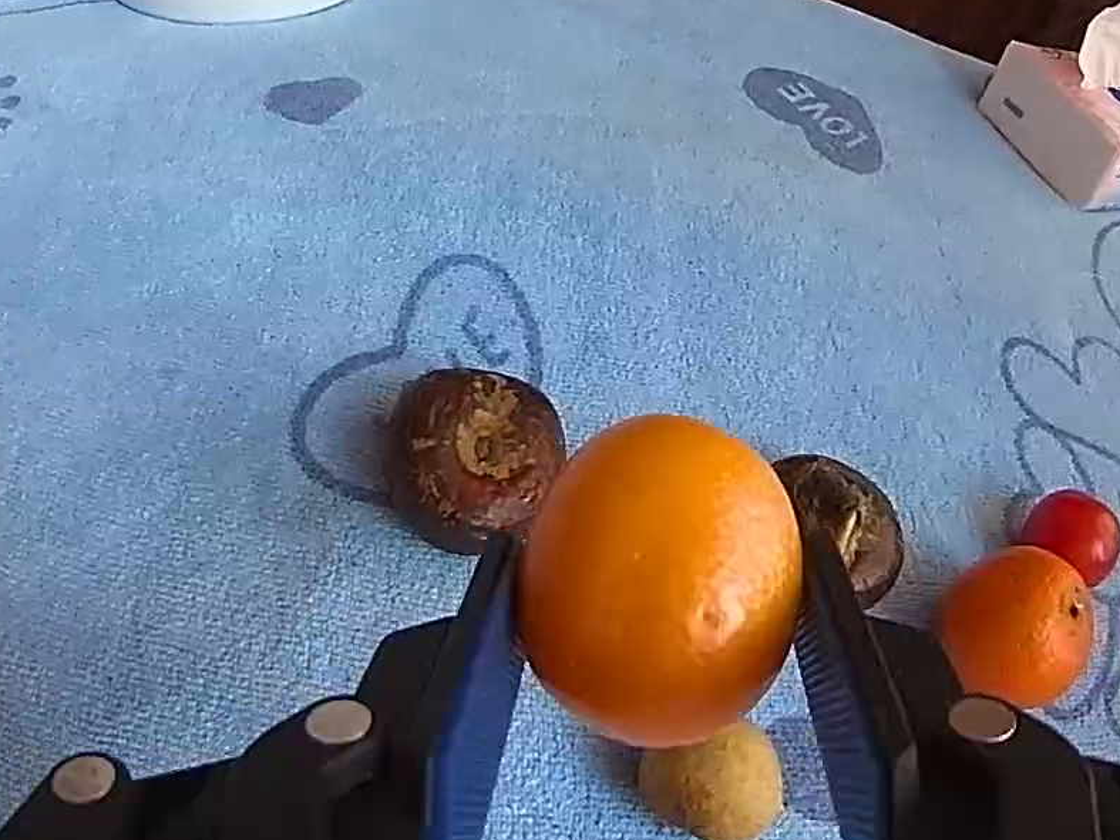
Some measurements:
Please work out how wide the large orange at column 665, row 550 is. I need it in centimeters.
Around 3.5 centimeters.
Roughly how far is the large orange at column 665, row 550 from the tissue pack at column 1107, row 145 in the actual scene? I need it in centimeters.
Around 37.4 centimeters.
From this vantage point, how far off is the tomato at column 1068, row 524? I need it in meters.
Around 0.215 meters.
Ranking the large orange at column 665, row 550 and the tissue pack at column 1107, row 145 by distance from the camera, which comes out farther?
The tissue pack.
